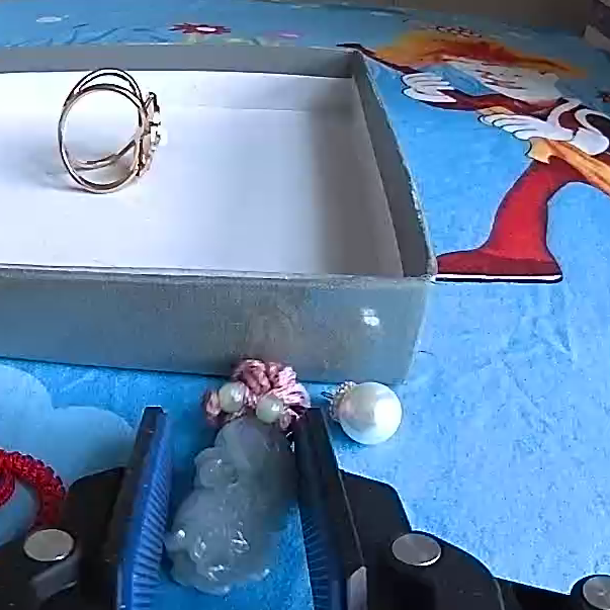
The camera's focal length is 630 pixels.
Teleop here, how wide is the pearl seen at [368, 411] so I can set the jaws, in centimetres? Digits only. 1.4
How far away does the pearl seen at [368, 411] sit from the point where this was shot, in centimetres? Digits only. 12.8
